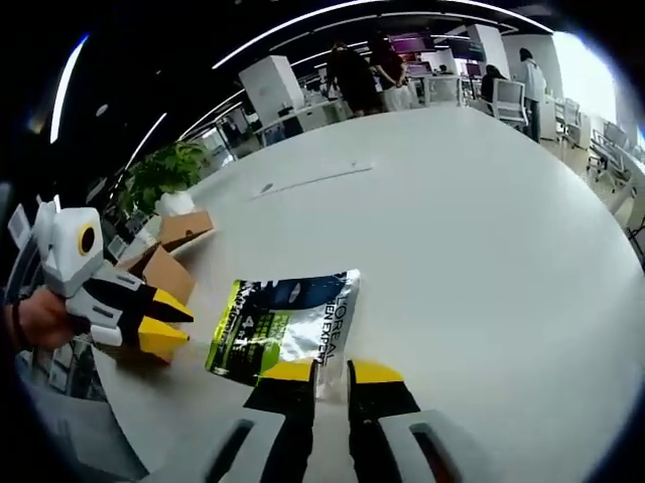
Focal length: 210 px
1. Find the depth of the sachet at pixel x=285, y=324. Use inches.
~7.4 inches.
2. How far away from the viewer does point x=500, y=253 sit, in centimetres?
~15.9 centimetres.
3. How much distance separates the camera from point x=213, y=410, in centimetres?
~14.4 centimetres.
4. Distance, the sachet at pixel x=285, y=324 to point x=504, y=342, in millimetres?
~187 millimetres.
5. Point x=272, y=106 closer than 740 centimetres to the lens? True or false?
True.
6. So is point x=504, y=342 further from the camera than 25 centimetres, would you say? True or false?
False.
